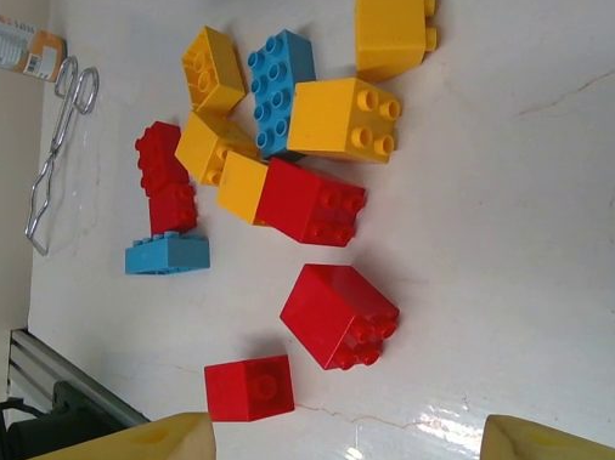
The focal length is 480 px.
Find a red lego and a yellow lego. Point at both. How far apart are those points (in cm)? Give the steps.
Red lego: pixel (337, 314), depth ≈ 20.5 cm
Yellow lego: pixel (342, 120), depth ≈ 20.5 cm
Difference in the image plane ≈ 8.3 cm
Depth difference = 20.5 - 20.5 = 0.0 cm
Straight-line distance = √(difference in the image plane² + depth difference²) = √(8.3² + 0.0²) = 8.3 cm
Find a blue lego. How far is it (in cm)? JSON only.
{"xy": [167, 254], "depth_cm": 30.8}
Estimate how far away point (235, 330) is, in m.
0.307
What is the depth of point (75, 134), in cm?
52.0
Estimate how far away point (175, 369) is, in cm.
35.9
